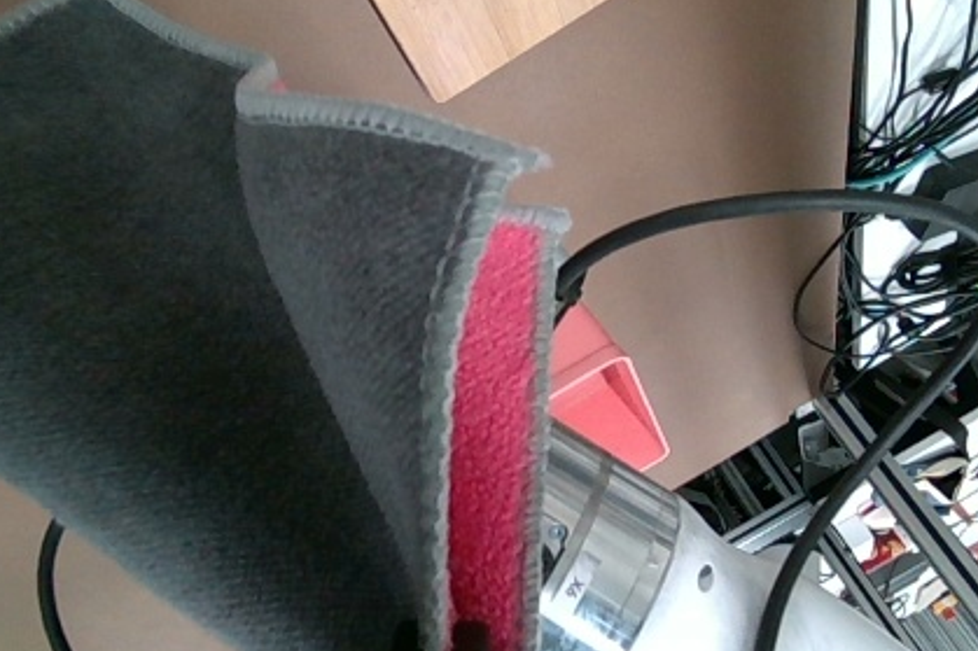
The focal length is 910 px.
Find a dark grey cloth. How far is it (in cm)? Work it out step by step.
Location: (176, 309)
Opposite edges: (24, 489), (297, 99)
Apparent size = sqrt((297 - 24)^2 + (489 - 99)^2) = 476 px
Real size ≈ 10.2 cm
Depth = focal length * real size / apparent size = 910 * 10.2 / 476 = 19.5 cm
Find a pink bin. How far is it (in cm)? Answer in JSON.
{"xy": [601, 402], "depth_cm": 90.7}
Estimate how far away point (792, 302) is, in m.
1.020
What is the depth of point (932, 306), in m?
1.190
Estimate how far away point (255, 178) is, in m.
0.182
